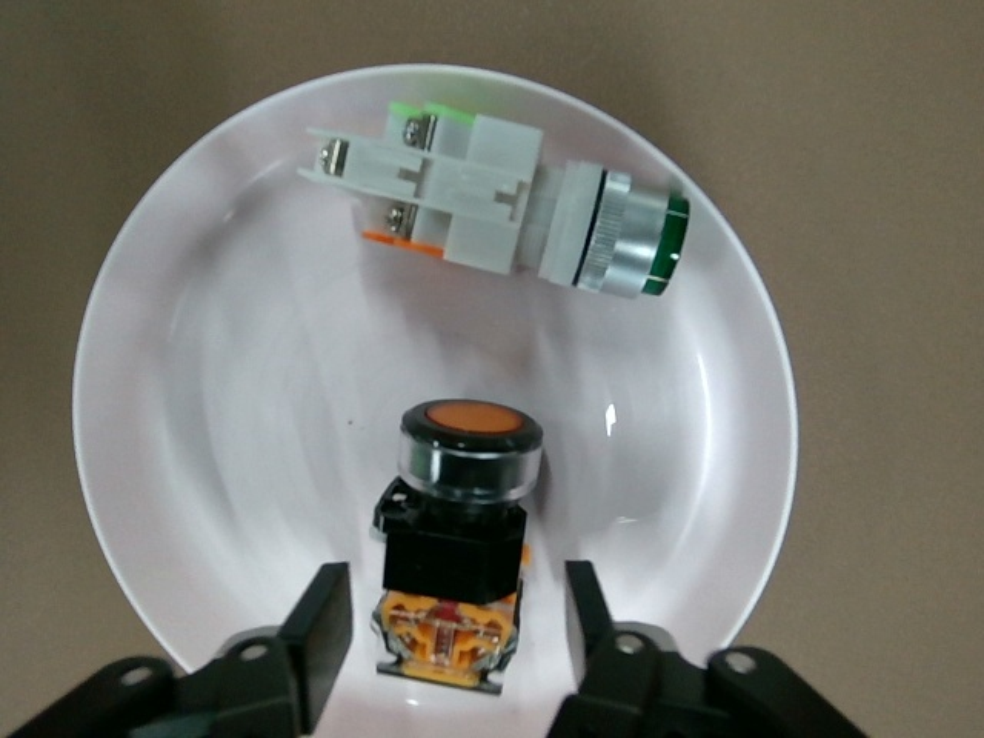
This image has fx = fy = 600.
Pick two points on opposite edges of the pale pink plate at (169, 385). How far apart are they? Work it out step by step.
Real size ≈ 18.2 cm
Opposite edges: (73, 401), (795, 401)
Apparent size = 795 − 73 = 722 px
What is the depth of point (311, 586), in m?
0.142
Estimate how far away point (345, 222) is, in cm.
15.8
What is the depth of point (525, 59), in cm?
15.1
